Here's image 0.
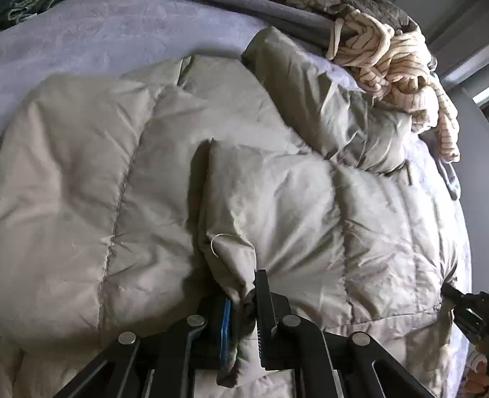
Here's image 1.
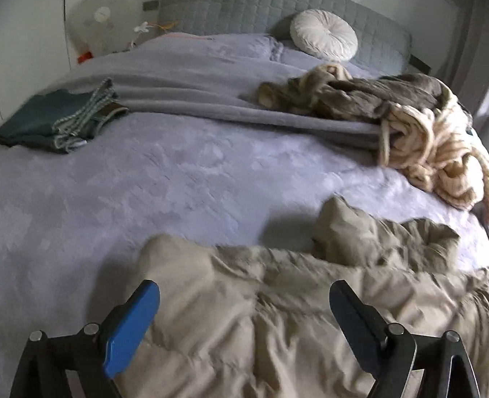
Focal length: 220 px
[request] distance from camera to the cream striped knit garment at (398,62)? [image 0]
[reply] 345 millimeters.
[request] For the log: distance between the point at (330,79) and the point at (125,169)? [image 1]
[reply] 398 millimeters.
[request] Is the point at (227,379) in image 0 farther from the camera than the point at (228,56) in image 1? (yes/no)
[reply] No.
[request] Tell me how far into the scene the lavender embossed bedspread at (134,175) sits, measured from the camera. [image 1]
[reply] 299 millimeters.
